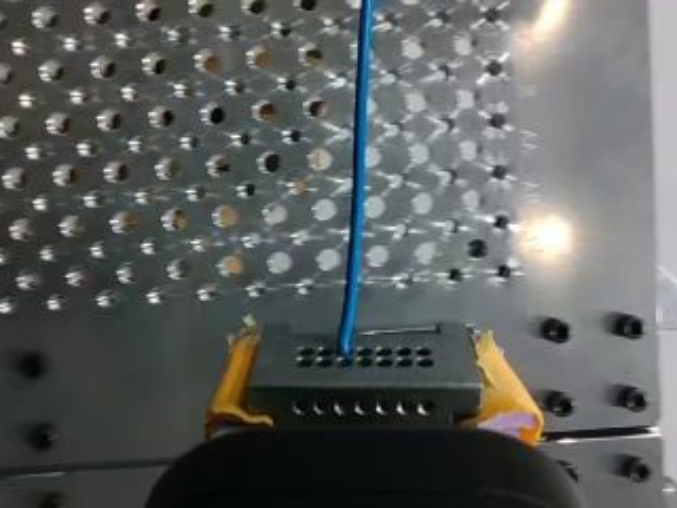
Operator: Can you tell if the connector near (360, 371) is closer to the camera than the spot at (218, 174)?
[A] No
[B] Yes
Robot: [B] Yes
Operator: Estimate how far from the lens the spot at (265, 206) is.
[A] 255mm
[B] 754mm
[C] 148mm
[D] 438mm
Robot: [A] 255mm
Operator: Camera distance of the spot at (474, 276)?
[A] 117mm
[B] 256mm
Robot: [B] 256mm
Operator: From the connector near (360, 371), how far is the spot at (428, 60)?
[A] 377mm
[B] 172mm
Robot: [B] 172mm
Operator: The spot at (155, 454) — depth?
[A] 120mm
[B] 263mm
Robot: [B] 263mm
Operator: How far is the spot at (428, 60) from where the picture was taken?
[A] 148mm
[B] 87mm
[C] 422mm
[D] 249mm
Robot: [D] 249mm
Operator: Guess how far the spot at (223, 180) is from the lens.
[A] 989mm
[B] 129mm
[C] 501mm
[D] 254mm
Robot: [D] 254mm
